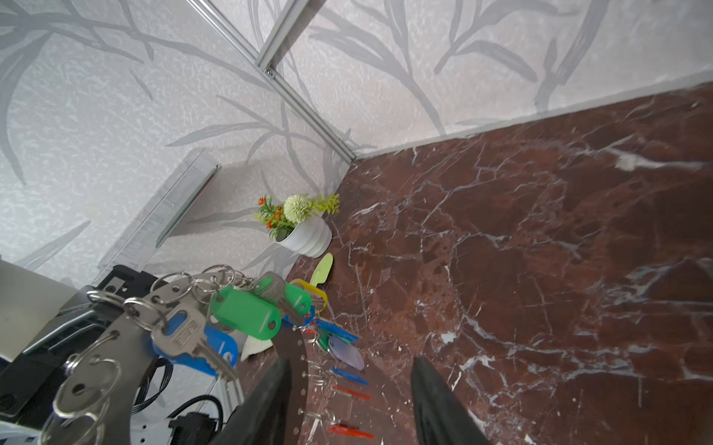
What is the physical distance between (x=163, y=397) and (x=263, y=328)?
82.5 cm

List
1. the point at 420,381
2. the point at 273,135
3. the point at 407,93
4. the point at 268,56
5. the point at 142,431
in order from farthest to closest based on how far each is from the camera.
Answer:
1. the point at 273,135
2. the point at 268,56
3. the point at 407,93
4. the point at 142,431
5. the point at 420,381

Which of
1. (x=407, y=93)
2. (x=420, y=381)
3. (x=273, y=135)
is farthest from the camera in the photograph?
(x=273, y=135)

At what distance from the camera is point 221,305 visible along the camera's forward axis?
0.152 metres

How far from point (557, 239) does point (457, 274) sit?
0.129m

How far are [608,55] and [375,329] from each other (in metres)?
0.504

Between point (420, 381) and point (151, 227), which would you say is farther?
point (151, 227)

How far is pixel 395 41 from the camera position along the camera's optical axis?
0.490m

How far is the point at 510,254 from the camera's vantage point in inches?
13.42

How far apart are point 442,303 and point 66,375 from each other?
38.7 centimetres

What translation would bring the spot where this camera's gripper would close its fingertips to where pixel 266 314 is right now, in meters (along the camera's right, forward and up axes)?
(-0.048, 0.058, -0.001)

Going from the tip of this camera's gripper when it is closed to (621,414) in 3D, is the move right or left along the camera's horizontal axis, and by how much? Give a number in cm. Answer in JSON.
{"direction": "right", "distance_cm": 23.1}

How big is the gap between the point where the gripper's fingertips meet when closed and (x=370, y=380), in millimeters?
349

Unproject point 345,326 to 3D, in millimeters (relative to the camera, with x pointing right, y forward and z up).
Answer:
(-4, 491, -187)

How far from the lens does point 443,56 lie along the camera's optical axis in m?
0.466

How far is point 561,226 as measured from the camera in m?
0.314

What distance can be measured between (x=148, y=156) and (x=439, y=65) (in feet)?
2.352

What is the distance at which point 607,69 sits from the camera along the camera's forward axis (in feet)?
1.164

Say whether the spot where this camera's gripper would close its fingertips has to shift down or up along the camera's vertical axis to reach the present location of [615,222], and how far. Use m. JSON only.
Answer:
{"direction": "up", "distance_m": 0.053}

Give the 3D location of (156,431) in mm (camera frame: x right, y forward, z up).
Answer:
(-320, 419, -325)

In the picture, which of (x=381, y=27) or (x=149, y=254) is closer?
(x=381, y=27)

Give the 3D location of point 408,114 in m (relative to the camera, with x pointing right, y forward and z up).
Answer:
(0.153, 0.628, 0.257)

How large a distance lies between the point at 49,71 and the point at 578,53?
3.262 feet

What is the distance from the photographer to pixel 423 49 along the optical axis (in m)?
0.474

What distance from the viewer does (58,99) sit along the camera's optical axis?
0.553 m

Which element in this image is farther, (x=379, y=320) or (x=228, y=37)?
(x=228, y=37)

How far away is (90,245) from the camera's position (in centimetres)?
60.0
